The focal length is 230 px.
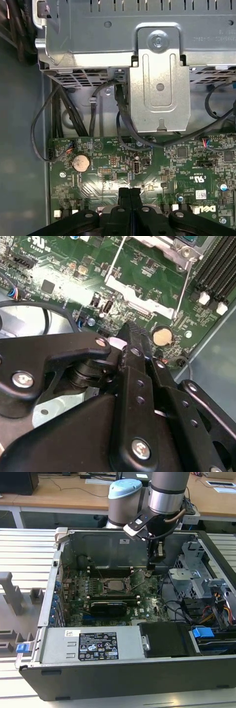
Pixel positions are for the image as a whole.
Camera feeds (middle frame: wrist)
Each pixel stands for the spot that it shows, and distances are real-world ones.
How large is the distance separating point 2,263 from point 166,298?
0.507ft

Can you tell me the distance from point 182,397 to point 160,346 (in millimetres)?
152

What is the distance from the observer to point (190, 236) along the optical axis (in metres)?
0.187

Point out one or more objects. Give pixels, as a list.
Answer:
- raised thin wire lever (119, 251)

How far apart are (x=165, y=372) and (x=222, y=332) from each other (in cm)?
12.2

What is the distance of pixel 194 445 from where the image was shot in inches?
2.91

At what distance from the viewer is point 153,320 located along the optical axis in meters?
0.233

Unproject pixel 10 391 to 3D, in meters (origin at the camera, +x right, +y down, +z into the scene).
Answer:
(-0.030, 0.010, 0.064)

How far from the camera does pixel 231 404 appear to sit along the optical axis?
0.172 m

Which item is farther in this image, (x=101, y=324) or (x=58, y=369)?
(x=101, y=324)

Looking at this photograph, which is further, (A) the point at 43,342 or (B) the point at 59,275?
(B) the point at 59,275

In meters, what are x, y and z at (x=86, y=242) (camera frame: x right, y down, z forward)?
(-0.027, -0.095, 0.195)

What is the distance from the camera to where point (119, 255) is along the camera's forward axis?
0.200 meters

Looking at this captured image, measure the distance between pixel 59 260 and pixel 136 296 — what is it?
77 millimetres

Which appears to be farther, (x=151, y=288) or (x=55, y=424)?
(x=151, y=288)

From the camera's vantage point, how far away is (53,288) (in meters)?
0.216

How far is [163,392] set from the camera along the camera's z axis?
0.103 metres

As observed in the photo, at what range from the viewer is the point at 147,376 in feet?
0.332
